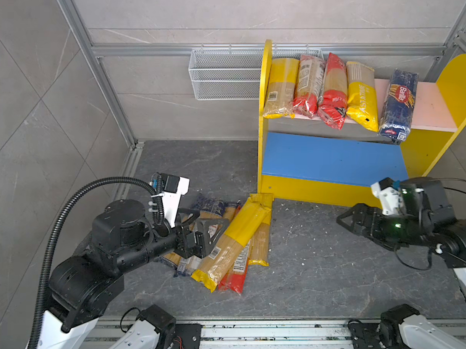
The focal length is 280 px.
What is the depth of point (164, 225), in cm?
48.9
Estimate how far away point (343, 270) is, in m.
0.870
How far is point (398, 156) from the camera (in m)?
0.990
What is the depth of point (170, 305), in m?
0.808
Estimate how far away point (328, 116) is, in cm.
68.5
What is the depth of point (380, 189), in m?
0.631
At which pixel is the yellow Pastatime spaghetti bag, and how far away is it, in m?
(364, 111), 0.681 m
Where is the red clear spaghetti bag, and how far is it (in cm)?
(233, 281), 80.8 cm
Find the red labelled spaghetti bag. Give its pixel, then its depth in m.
(308, 108), 0.686 m
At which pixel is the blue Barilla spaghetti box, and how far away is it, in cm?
(397, 119), 65.4 cm
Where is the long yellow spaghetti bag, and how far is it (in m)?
(210, 270), 0.805 m
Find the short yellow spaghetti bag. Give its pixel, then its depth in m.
(259, 245), 0.893 m
